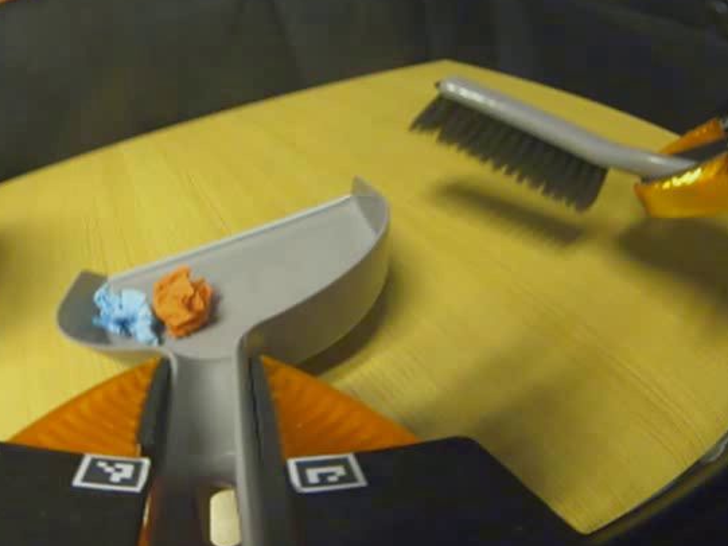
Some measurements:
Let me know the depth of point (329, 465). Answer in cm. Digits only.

7.8

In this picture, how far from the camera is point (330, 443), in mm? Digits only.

95

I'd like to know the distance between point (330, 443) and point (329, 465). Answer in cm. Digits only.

1.7

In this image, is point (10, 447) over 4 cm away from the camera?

Yes.

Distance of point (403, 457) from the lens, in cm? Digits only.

8.2

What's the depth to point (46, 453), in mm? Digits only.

60

